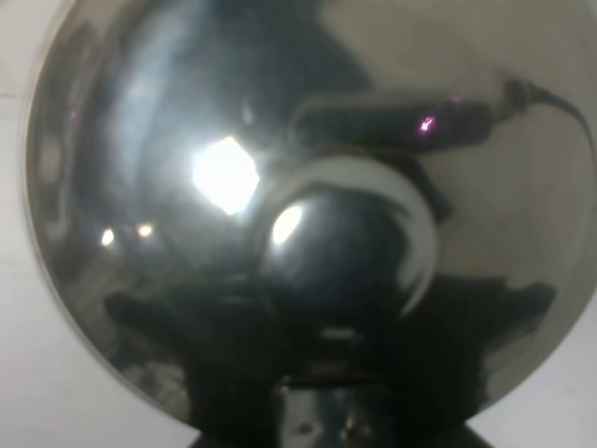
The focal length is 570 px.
Input: Point column 581, row 406 further away than point column 7, row 221? Yes or no?
Output: yes
Input: What's the distance from my viewpoint to point column 82, row 406? Answer in meters.
Output: 0.229m
Input: Now find how far point column 82, row 406 is from point column 583, row 345. Answer in meters.
Output: 0.211m
Input: How long would a straight line from point column 29, row 414 to point column 567, row 418 be? Answer in meters.
Output: 0.227m
Input: Could you work out the distance between point column 581, row 406 and point column 584, row 320? Answer in meters.
Output: 0.040m
